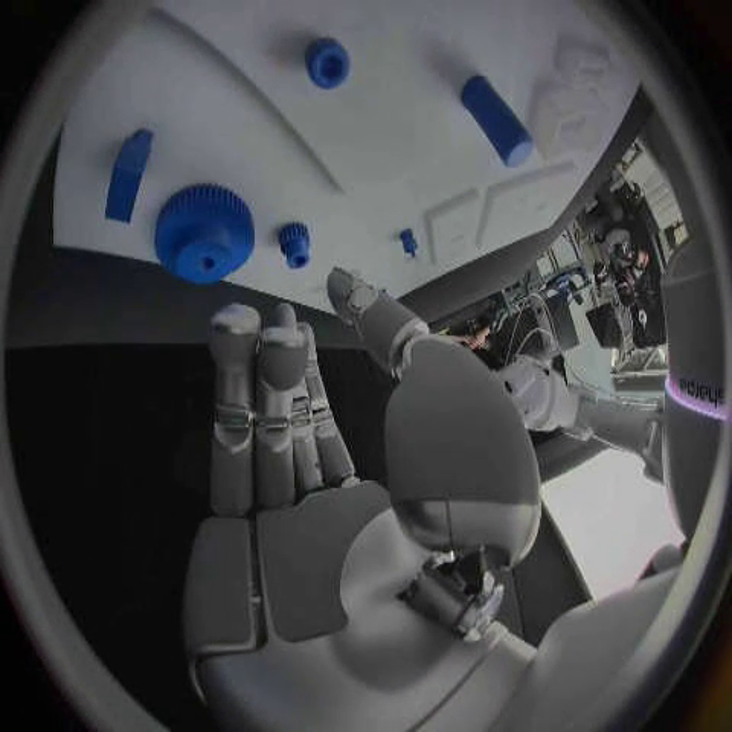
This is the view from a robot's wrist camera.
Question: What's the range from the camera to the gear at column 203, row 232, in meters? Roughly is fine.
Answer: 0.08 meters

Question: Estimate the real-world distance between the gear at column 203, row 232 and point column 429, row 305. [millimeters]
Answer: 474 millimeters

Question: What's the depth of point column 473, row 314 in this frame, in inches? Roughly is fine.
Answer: 61 inches

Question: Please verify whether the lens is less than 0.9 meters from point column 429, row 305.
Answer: yes

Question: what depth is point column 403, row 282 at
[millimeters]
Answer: 290 millimeters

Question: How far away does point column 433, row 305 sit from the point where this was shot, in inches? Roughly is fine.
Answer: 20 inches

